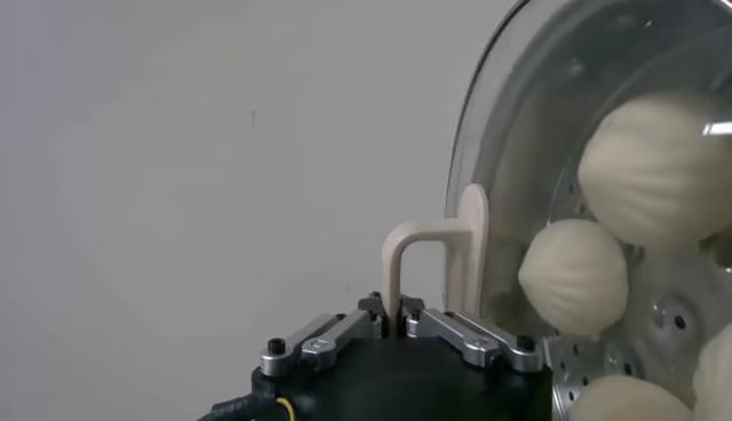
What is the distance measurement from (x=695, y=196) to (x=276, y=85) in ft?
1.458

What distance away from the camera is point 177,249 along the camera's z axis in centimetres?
51.1

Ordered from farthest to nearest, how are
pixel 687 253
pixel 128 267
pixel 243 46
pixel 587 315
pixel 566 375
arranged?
pixel 128 267 > pixel 243 46 > pixel 566 375 > pixel 587 315 > pixel 687 253

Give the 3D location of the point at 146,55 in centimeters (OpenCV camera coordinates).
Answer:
(-28.7, -20.4, 48.0)

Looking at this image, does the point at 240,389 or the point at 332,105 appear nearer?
the point at 332,105

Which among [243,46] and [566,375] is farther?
[243,46]

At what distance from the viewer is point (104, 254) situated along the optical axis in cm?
51.1

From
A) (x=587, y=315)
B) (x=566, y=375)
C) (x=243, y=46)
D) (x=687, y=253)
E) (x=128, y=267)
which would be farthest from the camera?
(x=128, y=267)

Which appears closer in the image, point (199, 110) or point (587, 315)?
point (587, 315)

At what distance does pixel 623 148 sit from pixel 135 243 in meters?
0.556

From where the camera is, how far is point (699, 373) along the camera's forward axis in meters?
0.141

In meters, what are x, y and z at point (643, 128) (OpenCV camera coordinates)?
(0.127, -0.040, 0.173)

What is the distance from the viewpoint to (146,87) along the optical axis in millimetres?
485

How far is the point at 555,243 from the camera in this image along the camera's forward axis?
0.251 m

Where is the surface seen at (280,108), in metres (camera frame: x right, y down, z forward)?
(-0.115, -0.137, 0.487)

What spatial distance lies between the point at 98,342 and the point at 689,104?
2.221 ft

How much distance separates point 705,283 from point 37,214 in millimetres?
694

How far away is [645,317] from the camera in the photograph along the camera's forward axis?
8.53 inches

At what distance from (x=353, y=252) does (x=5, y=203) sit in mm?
474

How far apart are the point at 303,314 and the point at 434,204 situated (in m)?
0.235

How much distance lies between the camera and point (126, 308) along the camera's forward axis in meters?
0.520

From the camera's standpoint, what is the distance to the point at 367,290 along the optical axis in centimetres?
52.0

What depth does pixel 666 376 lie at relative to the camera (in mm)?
203
